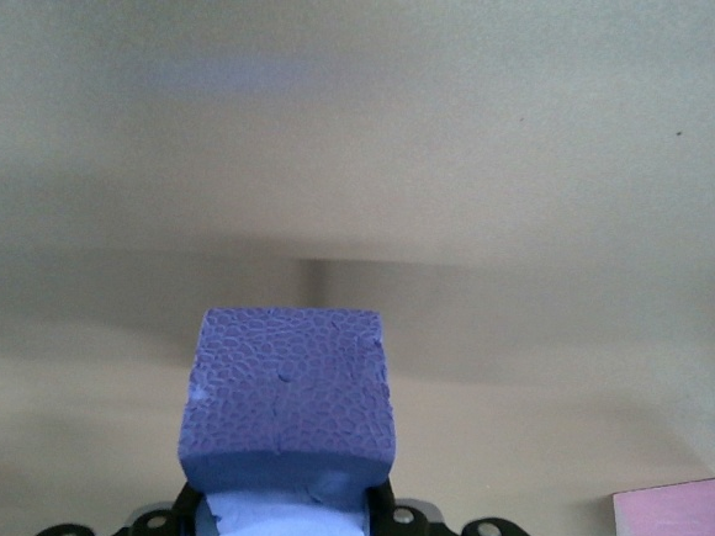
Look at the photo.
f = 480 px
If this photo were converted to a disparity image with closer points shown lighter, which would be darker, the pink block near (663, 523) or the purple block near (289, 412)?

the pink block

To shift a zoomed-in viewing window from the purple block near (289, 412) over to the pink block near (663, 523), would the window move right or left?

right

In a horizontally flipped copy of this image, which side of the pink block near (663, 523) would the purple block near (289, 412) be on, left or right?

right

